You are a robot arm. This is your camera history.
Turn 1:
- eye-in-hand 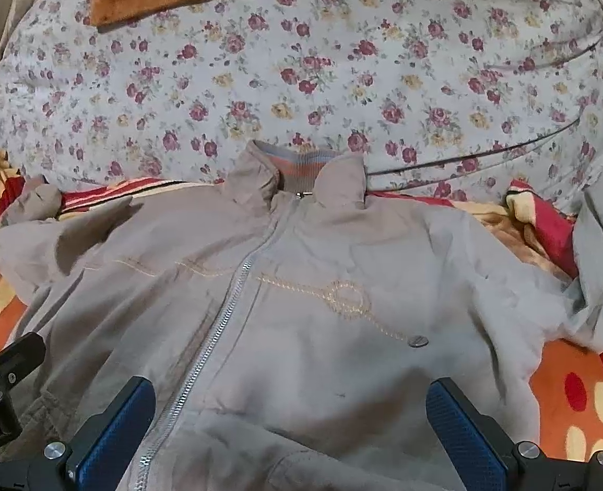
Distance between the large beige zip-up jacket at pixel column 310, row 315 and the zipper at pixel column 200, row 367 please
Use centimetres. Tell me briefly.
Roughly 8.9 cm.
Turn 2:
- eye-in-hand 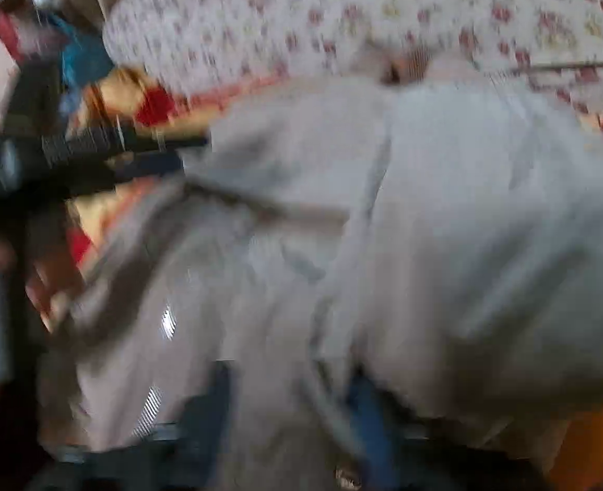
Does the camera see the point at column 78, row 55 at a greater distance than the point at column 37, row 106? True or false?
True.
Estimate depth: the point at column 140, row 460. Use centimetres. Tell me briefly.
Somewhere near 5.7 cm.
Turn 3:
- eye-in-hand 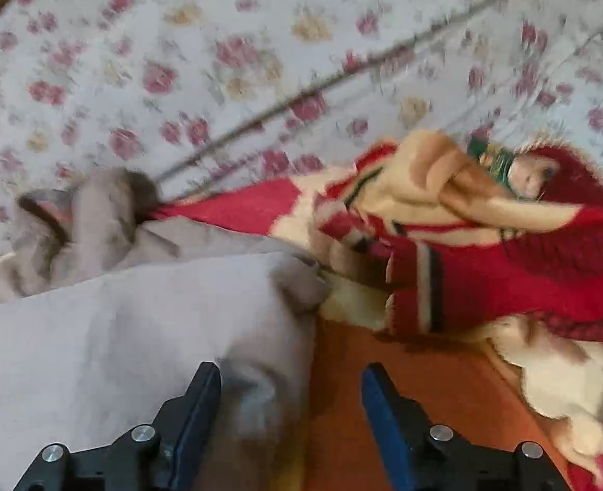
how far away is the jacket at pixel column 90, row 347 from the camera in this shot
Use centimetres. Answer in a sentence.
The jacket at pixel column 90, row 347 sits about 11.4 cm away.
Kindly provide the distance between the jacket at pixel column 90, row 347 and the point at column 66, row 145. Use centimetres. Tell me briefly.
About 21.5 cm, straight-line.
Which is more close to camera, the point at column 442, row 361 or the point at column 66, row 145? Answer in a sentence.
Pretty sure it's the point at column 442, row 361.
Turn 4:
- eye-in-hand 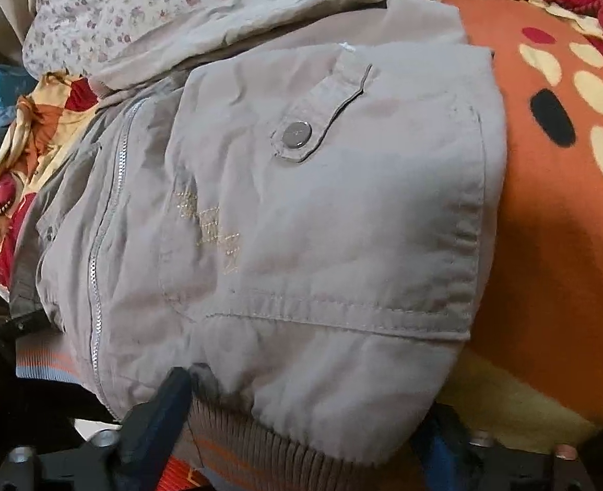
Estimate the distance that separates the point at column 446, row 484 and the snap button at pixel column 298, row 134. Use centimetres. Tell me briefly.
Estimated: 15.1 cm.
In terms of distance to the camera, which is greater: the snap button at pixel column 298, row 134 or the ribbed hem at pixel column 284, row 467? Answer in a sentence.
It's the snap button.
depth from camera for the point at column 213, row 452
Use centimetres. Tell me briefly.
11.4 cm.
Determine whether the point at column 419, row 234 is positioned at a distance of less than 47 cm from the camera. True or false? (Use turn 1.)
True.
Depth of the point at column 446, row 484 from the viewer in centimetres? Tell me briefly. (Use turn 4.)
About 5.9 cm.
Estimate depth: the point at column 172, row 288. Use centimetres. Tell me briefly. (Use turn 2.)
Roughly 19.5 cm from the viewpoint.
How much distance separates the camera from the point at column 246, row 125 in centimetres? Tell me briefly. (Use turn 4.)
16.5 cm from the camera.
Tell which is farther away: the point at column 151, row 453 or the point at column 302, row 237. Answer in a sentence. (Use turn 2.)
The point at column 302, row 237 is farther.
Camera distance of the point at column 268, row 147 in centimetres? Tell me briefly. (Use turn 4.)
15.6 cm.
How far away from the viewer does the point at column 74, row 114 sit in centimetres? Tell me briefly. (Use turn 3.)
Estimated at 21.8 cm.
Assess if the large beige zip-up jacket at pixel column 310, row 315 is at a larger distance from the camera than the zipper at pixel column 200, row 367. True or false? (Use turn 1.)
True.
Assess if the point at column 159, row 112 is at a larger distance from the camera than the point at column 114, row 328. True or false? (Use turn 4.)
True.
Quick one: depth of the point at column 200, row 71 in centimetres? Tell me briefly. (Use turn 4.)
Close to 19.2 cm.
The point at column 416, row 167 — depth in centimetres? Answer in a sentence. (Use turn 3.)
That's 18.5 cm.
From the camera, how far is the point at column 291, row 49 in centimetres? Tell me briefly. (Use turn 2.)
44.0 cm from the camera.
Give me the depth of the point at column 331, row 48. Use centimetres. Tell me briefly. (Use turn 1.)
Roughly 38.4 cm.
